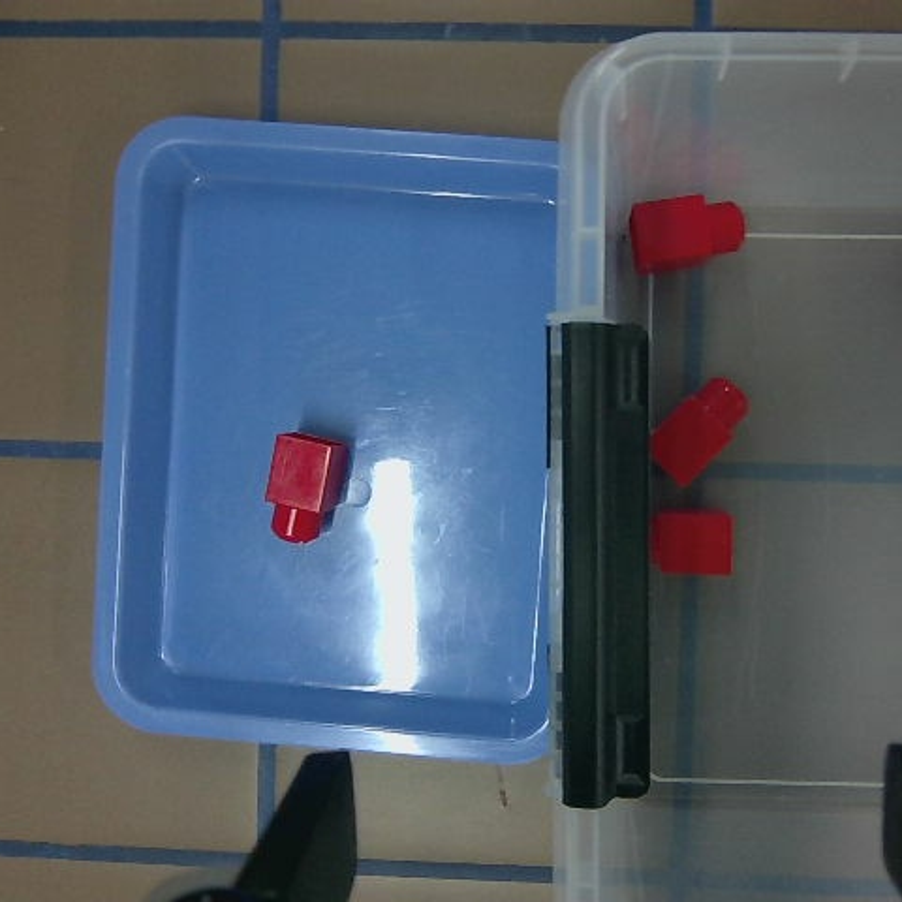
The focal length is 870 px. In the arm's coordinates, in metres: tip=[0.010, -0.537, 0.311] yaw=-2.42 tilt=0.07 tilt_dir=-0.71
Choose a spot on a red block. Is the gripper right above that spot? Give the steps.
Red block: at (688, 540)
Where the gripper would land: (593, 623)
Offset right in the image ≈ 0.052 m
Offset up in the image ≈ 0.003 m
Image right, in the arm's axes = (cos(yaw), sin(yaw)) = (cos(-2.42), sin(-2.42)) = (-0.751, -0.661)
Image up, in the arm's axes = (-sin(yaw), cos(yaw)) = (0.661, -0.751)
Move = offset right * image right + offset up * image up = 0.052 * (-0.751, -0.661) + 0.003 * (0.661, -0.751) = (-0.037, -0.037) m
New position = tip + move = (0.010, -0.537) + (-0.037, -0.037) = (-0.027, -0.574) m
Distance to move = sqrt((-0.037)^2 + (-0.037)^2) = 0.052 m
Lined up (within 0.02 m)? 0.052 >= 0.02, so no
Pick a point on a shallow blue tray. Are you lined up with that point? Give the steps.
Shallow blue tray: at (342, 282)
Where the gripper would land: (593, 623)
Offset right in the image ≈ -0.121 m
Offset up in the image ≈ 0.137 m
Image right, in the arm's axes = (cos(yaw), sin(yaw)) = (cos(-2.42), sin(-2.42)) = (-0.751, -0.661)
Image up, in the arm's axes = (-sin(yaw), cos(yaw)) = (0.661, -0.751)
Move = offset right * image right + offset up * image up = -0.121 * (-0.751, -0.661) + 0.137 * (0.661, -0.751) = (0.181, -0.023) m
New position = tip + move = (0.010, -0.537) + (0.181, -0.023) = (0.191, -0.560) m
Distance to move = sqrt(0.181^2 + (-0.023)^2) = 0.182 m
Lined up (within 0.02 m)? 0.182 >= 0.02, so no
